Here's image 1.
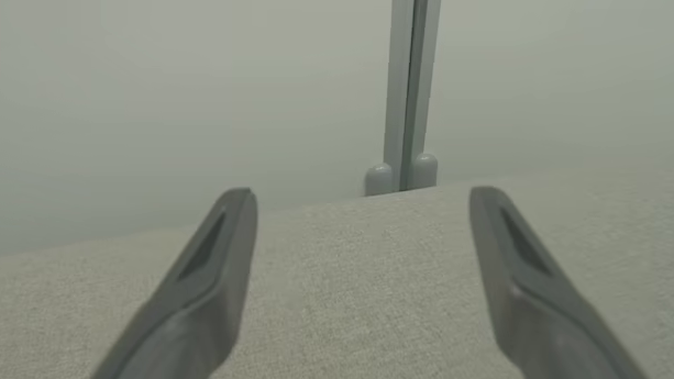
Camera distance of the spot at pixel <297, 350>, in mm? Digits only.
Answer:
273
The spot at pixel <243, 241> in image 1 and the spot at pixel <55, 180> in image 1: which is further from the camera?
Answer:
spot at pixel <55, 180> in image 1
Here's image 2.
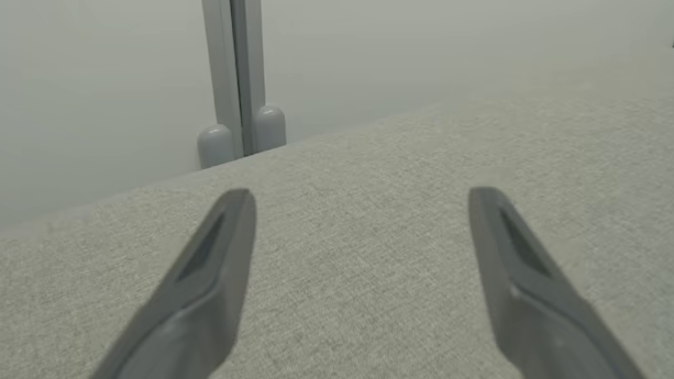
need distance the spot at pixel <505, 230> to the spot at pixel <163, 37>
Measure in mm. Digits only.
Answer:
514
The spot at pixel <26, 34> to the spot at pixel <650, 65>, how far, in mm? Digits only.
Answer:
560
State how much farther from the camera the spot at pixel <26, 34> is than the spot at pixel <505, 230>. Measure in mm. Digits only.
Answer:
383
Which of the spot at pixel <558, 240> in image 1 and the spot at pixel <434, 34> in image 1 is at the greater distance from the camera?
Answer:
spot at pixel <434, 34> in image 1
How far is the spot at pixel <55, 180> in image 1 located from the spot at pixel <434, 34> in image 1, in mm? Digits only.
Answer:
486
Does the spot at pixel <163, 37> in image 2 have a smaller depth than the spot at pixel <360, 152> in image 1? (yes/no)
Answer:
yes
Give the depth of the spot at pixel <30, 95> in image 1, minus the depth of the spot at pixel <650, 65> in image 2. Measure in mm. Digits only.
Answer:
103
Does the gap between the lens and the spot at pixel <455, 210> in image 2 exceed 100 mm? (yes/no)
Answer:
yes
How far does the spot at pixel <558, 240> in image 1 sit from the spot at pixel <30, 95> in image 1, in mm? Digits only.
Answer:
535
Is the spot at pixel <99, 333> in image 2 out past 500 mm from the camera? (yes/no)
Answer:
no
